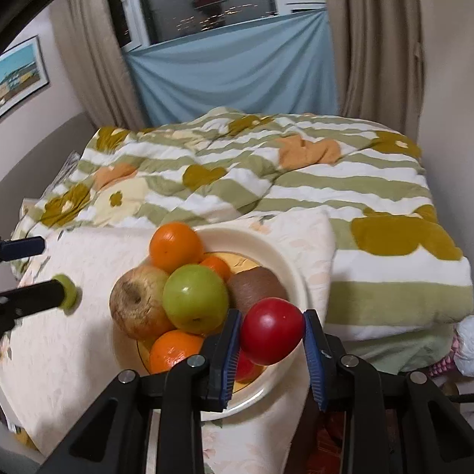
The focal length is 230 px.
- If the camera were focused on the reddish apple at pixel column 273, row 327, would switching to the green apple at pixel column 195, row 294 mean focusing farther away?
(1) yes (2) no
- 1
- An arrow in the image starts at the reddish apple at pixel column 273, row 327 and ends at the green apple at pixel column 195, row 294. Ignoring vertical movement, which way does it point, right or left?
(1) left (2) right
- 1
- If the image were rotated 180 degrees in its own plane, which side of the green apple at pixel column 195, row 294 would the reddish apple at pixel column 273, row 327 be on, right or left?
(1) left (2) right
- 1
